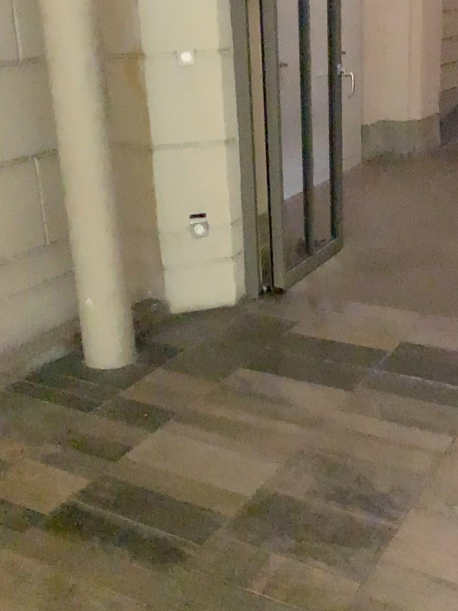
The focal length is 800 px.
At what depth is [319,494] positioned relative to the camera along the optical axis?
2.47 meters

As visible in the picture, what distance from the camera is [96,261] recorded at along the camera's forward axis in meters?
3.26

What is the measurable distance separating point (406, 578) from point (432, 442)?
2.23 ft

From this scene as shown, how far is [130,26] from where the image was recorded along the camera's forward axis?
3.50 metres

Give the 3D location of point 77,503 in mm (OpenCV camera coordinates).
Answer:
(-460, 601, 2525)

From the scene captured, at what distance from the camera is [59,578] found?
221 centimetres

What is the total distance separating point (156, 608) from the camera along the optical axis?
207 centimetres

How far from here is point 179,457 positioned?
8.94 ft

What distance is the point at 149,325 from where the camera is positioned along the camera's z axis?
3841 mm

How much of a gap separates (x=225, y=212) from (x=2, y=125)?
110 centimetres

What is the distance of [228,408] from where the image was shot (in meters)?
3.02

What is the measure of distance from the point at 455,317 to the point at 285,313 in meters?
0.80

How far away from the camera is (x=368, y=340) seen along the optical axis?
350cm

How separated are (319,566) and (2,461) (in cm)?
118

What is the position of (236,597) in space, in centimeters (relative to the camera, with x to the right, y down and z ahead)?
(2, 74, 209)

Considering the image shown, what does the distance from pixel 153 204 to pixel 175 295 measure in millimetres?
453

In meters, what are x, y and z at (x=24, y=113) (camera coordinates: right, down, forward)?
(-0.86, -0.81, 3.44)
